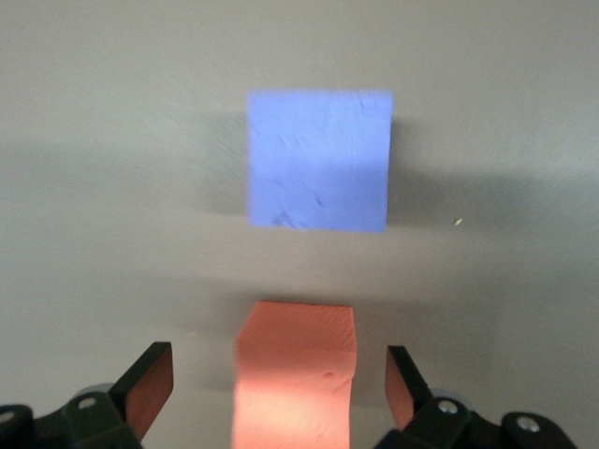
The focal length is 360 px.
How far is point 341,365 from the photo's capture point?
180 mm

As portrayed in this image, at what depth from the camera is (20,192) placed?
238 mm

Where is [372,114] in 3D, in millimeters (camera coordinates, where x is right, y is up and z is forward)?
(30, 49, 156)

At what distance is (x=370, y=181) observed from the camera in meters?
0.161

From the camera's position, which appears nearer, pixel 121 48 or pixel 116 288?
pixel 121 48

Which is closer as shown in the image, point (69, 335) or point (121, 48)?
point (121, 48)

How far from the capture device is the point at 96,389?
0.256 m

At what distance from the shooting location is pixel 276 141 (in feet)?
0.528

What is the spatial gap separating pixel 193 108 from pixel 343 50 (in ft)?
0.312

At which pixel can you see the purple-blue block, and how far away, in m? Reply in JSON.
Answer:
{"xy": [318, 159], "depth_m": 0.161}

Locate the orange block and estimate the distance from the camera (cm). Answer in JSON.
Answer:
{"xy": [295, 375], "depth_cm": 18.1}

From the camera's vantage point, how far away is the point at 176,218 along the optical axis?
231mm

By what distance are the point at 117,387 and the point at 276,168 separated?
10.3cm

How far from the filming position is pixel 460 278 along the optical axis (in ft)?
0.725

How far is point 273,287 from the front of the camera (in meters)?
0.233

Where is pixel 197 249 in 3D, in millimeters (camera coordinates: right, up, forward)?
(-67, -13, 234)

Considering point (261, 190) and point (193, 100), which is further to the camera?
point (193, 100)

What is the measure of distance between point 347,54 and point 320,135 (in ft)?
0.251

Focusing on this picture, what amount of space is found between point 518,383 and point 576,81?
0.183 meters
